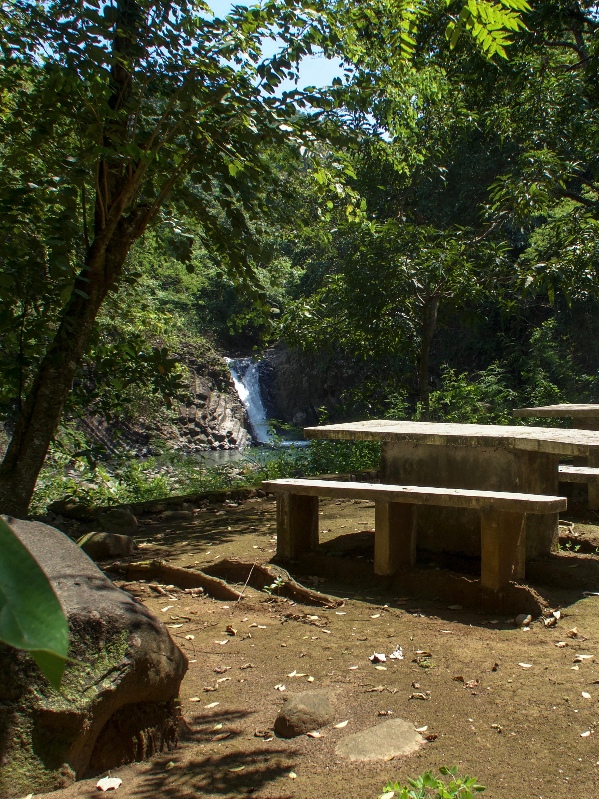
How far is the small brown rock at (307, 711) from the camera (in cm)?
273.2
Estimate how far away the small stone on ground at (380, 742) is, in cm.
258.8
